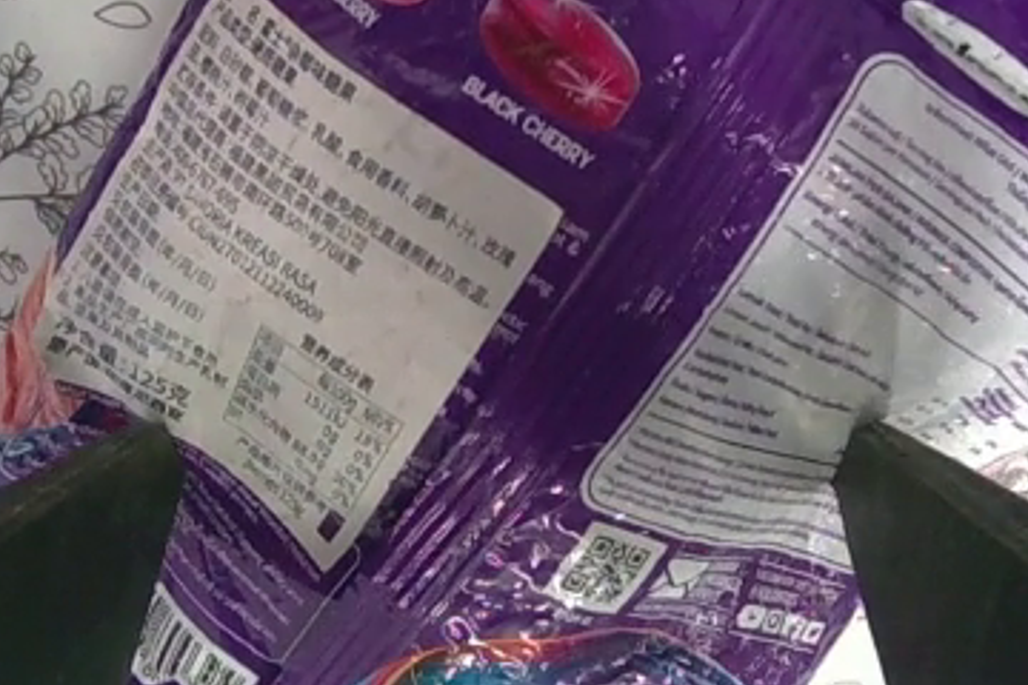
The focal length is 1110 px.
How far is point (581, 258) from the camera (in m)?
0.124
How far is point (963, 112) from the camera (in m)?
0.125
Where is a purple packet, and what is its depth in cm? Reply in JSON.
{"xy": [655, 95], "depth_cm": 12.0}
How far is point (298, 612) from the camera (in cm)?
13.8
